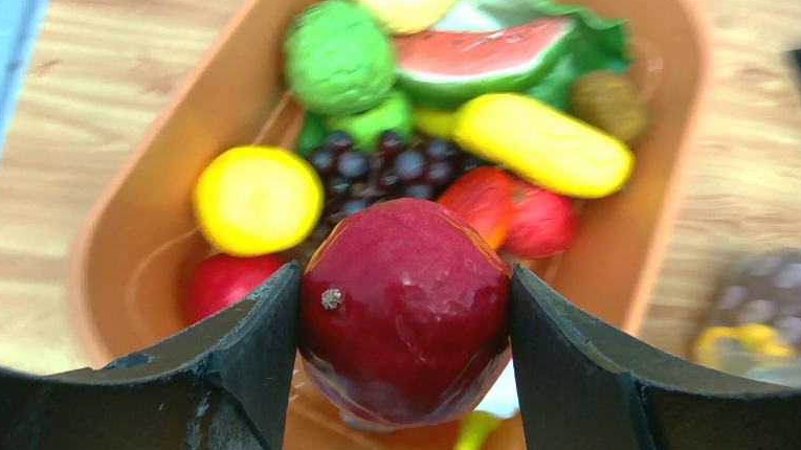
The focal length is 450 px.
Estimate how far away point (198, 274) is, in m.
0.291
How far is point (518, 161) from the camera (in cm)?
30.7
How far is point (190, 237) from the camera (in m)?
0.299
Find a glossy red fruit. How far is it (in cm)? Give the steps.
Location: (405, 278)
Edge pixels: (403, 426), (406, 199)
Size in pixels = sqrt((406 - 403)^2 + (426 - 199)^2) = 227 px
True size: about 6.5 cm
Depth = focal length * true size / size in pixels = 450 * 6.5 / 227 = 12.9 cm
